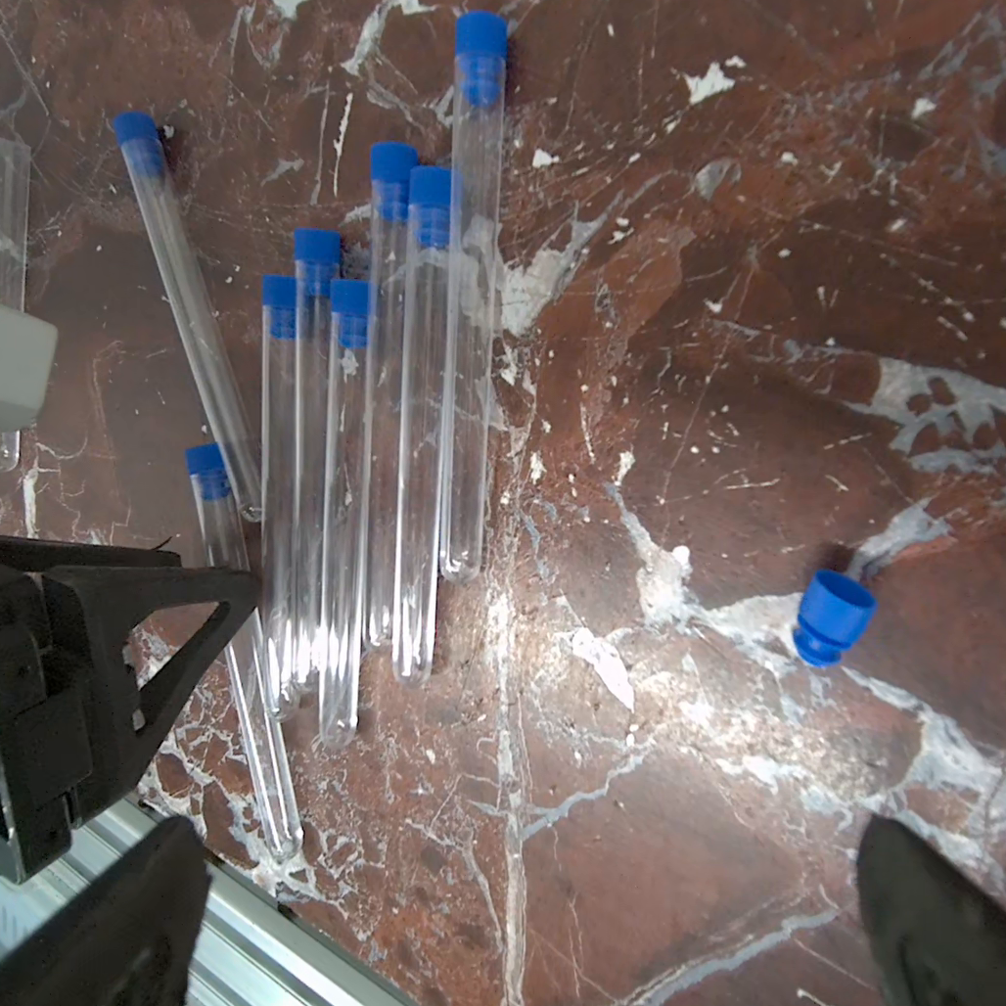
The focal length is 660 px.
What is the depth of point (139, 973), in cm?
8.0
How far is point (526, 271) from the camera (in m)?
0.206
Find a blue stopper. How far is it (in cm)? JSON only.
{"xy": [837, 605], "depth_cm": 16.1}
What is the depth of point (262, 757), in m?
0.279
